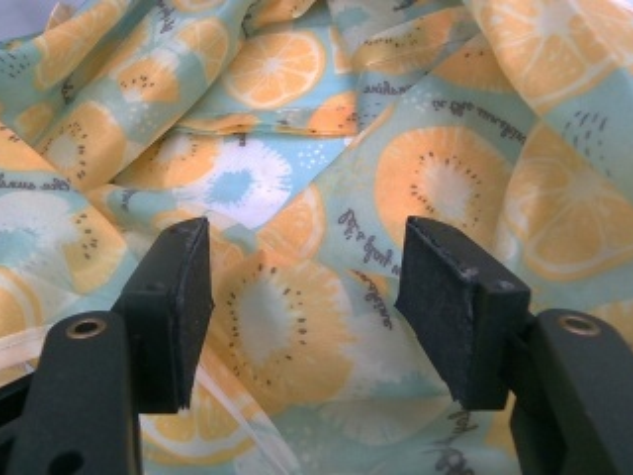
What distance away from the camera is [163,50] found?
0.180 metres

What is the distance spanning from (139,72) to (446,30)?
4.90 inches

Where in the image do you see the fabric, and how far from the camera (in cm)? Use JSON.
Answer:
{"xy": [289, 149], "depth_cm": 17.7}

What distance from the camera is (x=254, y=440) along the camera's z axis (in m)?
0.094

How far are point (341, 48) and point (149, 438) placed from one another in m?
0.171

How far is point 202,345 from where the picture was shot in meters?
0.090

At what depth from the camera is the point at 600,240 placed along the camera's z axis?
0.337 feet

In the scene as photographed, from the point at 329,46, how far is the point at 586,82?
0.403 feet

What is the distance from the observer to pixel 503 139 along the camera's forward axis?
14.4 centimetres

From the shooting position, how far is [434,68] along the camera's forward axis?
0.519 feet

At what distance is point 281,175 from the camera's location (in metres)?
0.172

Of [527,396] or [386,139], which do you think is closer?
[527,396]

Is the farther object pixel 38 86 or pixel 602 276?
pixel 38 86

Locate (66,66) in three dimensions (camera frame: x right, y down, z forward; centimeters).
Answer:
(-10.5, -7.2, 17.1)

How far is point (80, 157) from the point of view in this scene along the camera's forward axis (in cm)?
16.4

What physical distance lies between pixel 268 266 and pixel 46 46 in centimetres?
14.0

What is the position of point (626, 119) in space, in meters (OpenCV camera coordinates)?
(0.064, -0.025, 0.095)

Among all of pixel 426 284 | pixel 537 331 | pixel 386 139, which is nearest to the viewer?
pixel 537 331
